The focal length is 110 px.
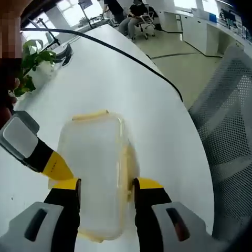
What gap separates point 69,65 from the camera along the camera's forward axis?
47.7cm

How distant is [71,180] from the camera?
8.8cm

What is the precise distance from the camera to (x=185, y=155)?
0.165m

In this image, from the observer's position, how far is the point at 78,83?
344 mm

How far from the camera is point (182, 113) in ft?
0.660

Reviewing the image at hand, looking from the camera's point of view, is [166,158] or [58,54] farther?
[58,54]

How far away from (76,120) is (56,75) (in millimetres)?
488

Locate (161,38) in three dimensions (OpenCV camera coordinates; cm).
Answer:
(96.6, -214.5, 204.3)

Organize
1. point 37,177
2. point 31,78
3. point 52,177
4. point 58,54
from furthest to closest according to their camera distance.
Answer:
point 58,54 > point 31,78 > point 37,177 > point 52,177

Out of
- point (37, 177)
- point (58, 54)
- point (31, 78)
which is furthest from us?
point (58, 54)

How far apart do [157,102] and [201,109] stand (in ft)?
0.312

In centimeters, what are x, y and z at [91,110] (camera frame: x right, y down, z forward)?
(-8.5, -3.7, 26.1)

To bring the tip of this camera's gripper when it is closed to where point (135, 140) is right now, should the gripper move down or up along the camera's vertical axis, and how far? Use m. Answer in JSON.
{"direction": "up", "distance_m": 0.026}

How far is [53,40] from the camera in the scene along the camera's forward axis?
117.6 centimetres

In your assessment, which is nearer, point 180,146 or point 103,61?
point 180,146

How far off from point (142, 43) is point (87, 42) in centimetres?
200.2

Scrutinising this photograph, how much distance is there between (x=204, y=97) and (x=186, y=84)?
1381 millimetres

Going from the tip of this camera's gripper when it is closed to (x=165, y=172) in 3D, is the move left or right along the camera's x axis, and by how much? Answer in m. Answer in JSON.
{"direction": "right", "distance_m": 0.083}

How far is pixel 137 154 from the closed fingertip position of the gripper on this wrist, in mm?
74

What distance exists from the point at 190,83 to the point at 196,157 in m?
1.459

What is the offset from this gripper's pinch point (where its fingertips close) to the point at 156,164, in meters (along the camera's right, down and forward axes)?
(0.068, 0.010, 0.048)

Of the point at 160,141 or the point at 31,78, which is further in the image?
the point at 31,78

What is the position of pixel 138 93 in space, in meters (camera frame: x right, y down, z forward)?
(0.030, -0.076, 0.252)

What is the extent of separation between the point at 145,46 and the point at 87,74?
89.86 inches

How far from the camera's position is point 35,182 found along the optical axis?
0.197 metres

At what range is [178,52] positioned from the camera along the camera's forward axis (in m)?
1.628

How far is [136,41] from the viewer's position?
2.154 meters
